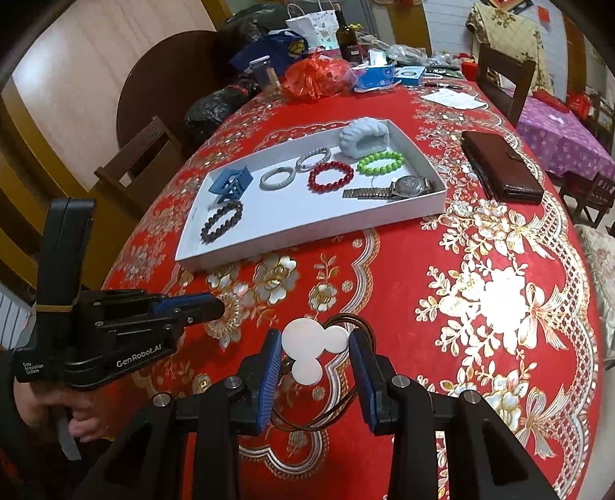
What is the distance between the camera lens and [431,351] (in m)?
0.165

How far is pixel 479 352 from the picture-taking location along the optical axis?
0.487ft

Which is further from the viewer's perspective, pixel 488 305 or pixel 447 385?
pixel 488 305

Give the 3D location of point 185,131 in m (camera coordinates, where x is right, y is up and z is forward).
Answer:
(-0.559, 0.562, 0.922)

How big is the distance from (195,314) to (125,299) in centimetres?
6.6

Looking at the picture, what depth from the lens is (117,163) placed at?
0.673 meters

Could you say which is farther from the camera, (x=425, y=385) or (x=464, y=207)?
(x=464, y=207)

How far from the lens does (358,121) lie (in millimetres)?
326

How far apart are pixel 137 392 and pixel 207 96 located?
1084mm

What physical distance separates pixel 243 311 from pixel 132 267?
31.0 centimetres

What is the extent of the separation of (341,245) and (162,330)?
0.628ft

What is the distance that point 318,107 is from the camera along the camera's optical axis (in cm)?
56.0

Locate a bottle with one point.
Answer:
(347, 34)

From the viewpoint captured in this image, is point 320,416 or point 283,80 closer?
point 320,416

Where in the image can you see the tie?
(227, 319)

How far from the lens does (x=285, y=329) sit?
12.4 cm

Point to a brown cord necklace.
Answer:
(328,400)

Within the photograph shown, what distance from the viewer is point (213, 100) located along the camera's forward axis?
82.7 centimetres

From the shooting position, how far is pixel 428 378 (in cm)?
15.3

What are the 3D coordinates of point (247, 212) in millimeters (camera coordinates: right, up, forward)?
(-86, 56, 342)
